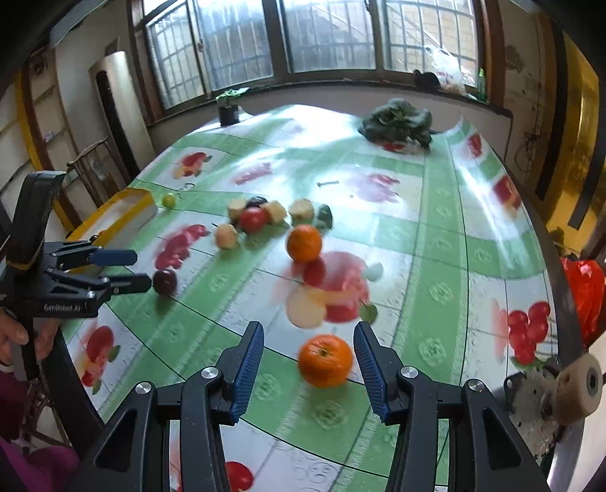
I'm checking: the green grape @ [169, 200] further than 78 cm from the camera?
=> Nope.
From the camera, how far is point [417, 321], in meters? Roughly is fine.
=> About 0.17 m.
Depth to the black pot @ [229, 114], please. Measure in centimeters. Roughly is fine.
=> About 52 cm.
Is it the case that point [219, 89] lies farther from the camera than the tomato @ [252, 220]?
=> Yep.
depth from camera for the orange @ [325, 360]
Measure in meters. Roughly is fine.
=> About 0.13 m.
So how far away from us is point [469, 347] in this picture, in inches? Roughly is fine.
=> About 6 in.
